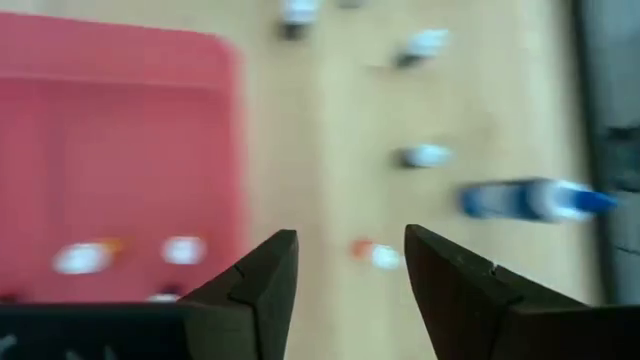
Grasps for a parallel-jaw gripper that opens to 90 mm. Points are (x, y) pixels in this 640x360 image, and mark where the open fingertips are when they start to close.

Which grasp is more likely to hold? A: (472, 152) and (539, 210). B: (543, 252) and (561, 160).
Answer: B

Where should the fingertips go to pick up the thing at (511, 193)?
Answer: [[533, 227], [559, 177]]

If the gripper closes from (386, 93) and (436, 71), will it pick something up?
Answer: No

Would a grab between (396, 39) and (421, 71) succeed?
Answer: Yes

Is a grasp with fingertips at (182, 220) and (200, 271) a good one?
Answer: Yes

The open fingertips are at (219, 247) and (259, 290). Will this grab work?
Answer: No

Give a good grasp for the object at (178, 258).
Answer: [[165, 231], [207, 260]]

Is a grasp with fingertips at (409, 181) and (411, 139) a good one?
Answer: Yes

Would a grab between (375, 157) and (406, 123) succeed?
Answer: No

